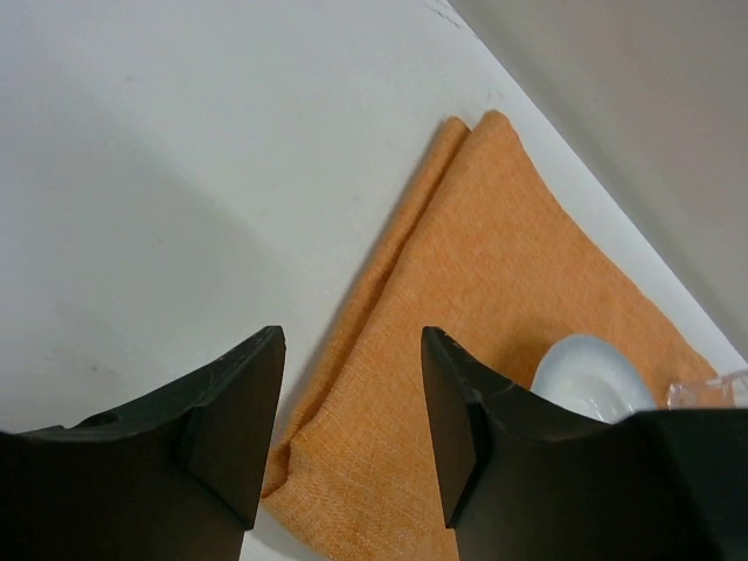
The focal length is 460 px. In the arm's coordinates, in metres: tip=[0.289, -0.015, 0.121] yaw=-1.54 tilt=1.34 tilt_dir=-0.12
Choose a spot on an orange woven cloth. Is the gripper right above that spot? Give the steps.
Orange woven cloth: pixel (482, 257)
Where the gripper would land: (243, 391)
Error right in the picture ≈ 0.175 m
Error up in the picture ≈ 0.122 m
Picture right, in the arm's axes = (cos(yaw), sin(yaw)) = (cos(-1.54), sin(-1.54)) = (0.031, -1.000)
Picture up, in the arm's axes = (-sin(yaw), cos(yaw)) = (1.000, 0.031)
Move = error right × picture right + error up × picture up = 0.175 × (0.031, -1.000) + 0.122 × (1.000, 0.031) = (0.127, -0.171) m
New position = tip + move = (0.289, -0.015) + (0.127, -0.171) = (0.416, -0.186) m
Distance to move = √(0.127² + (-0.171)²) = 0.213 m
Lined up (within 0.02 m)? 0.213 ≥ 0.02, so no
